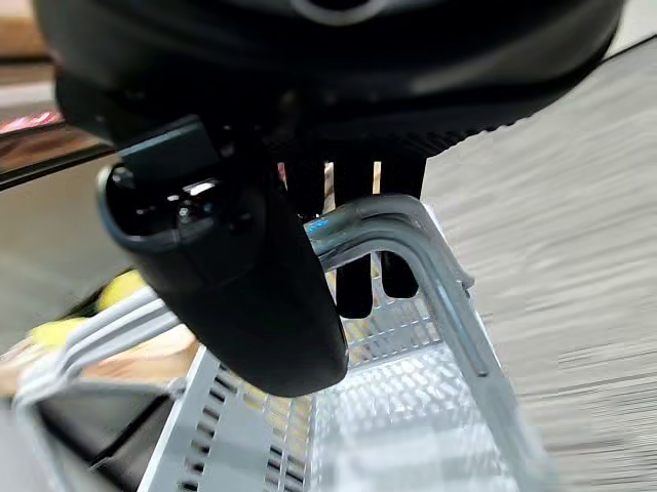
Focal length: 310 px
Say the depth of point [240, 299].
Depth: 6.2 centimeters.
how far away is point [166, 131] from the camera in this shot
Looks like 5.0 centimeters.
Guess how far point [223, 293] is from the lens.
6.0 centimeters, roughly.
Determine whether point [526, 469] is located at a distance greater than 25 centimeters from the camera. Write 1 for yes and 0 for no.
0
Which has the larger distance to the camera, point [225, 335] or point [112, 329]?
Farther: point [112, 329]
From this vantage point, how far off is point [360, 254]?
Approximately 10.4 centimeters.
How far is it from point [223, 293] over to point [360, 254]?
The distance is about 5.5 centimeters.
